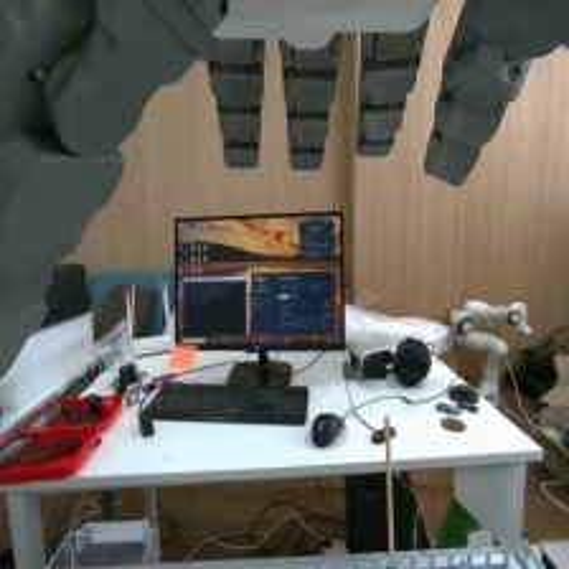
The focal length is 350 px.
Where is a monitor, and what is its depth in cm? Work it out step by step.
Location: (250, 283)
Edge pixels: (176, 294), (344, 294)
Apparent size = 344 − 176 = 168 px
Actual size ≈ 51.6 cm
Distance = focal length × actual size ÷ apparent size = 350 × 51.6 ÷ 168 = 107.5 cm
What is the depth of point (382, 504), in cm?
104.1
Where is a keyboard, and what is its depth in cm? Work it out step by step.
Location: (174, 402)
Edge pixels: (151, 402), (306, 406)
Apparent size = √((306 − 151)² + (406 − 402)²) = 155 px
Actual size ≈ 41.9 cm
Distance = focal length × actual size ÷ apparent size = 350 × 41.9 ÷ 155 = 94.6 cm
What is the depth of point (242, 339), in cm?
106.3
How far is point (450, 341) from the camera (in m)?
1.201
